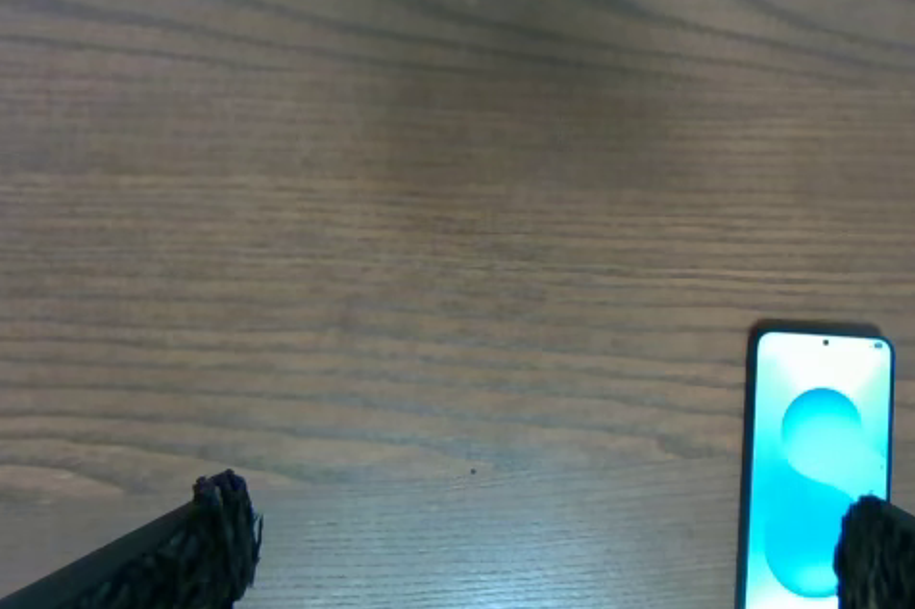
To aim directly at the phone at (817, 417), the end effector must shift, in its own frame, down.
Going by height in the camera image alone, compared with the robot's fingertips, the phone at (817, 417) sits higher.
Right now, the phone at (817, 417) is 25 cm from the gripper tips.
